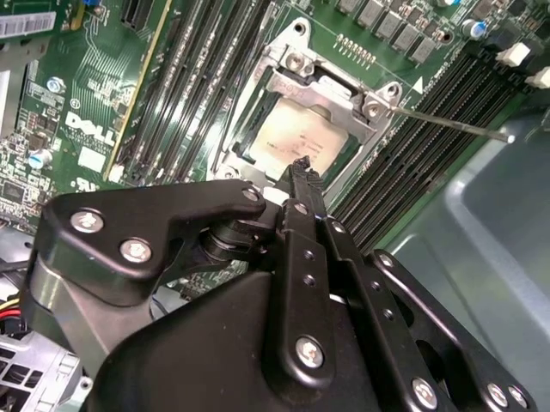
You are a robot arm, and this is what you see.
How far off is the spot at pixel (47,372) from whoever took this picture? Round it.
about 9 inches
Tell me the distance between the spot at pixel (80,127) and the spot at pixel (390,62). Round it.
about 6 inches
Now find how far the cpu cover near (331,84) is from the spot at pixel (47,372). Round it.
about 10 inches
